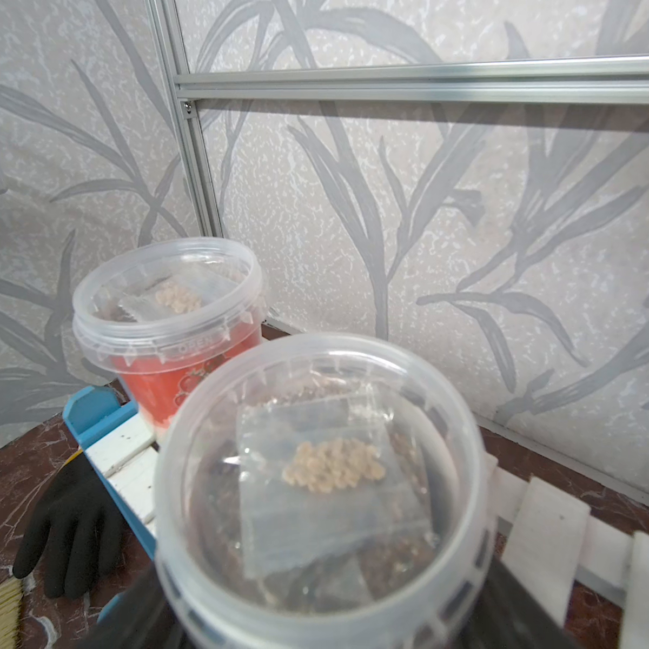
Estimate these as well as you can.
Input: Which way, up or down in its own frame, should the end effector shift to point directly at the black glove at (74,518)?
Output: In the gripper frame, pointing straight at the black glove at (74,518) requires the gripper to move down.
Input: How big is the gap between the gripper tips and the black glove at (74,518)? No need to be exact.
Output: The fingertips are 445 millimeters from the black glove at (74,518).
